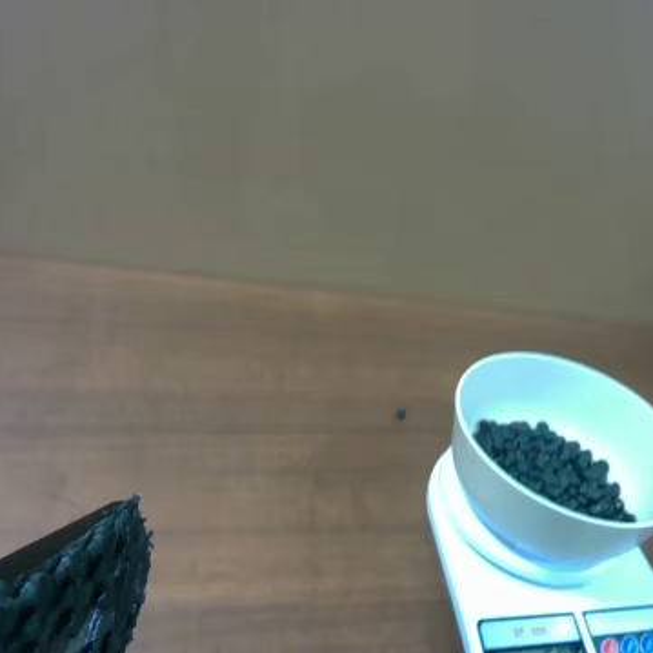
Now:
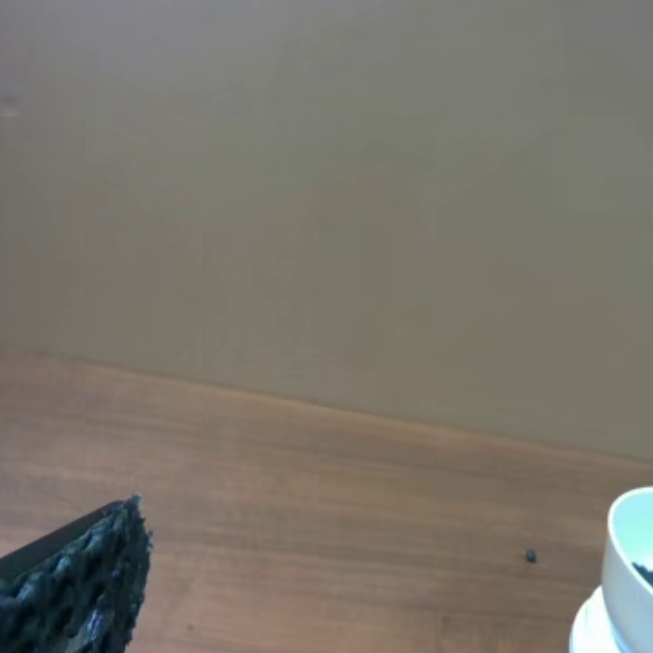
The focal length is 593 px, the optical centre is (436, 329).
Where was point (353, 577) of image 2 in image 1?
[232, 451]
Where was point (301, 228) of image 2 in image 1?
[144, 89]
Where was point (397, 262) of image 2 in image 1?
[259, 126]
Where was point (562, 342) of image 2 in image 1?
[437, 204]
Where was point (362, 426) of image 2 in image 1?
[240, 296]
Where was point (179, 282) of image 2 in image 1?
[11, 154]
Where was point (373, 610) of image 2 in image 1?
[251, 479]
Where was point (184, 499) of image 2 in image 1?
[55, 392]
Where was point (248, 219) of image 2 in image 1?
[79, 79]
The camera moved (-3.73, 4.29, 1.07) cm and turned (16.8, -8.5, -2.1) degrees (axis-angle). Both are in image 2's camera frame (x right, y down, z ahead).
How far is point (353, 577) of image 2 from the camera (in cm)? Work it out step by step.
In image 1: (232, 451)
Lens distortion: small
Without the rotation = (232, 451) rotated by (-16.8, 8.5, 2.1) degrees = (303, 633)
Shift in y = 633 − 577 = 56 px
Pixels from centre = 633 − 329 = 304 px
Depth = (focal length × move down − pixels from centre × move ahead) ÷ shift = (593 × 4.29 − 304 × 1.07) ÷ 56 = (2543.97 − 325.28) ÷ 56 = 2218.69 ÷ 56 = 39.6 cm
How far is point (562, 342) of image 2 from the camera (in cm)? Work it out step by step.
In image 1: (437, 204)
Lens distortion: small
Without the rotation = (437, 204) rotated by (-16.8, 8.5, 2.1) degrees = (527, 381)
Shift in y = 381 − 342 = 39 px
Pixels from centre = 381 − 329 = 52 px
Depth = (focal length × move down − pixels from centre × move ahead) ÷ shift = (593 × 4.29 − 52 × 1.07) ÷ 39 = (2543.97 − 55.64) ÷ 39 = 2488.33 ÷ 39 = 63.8 cm
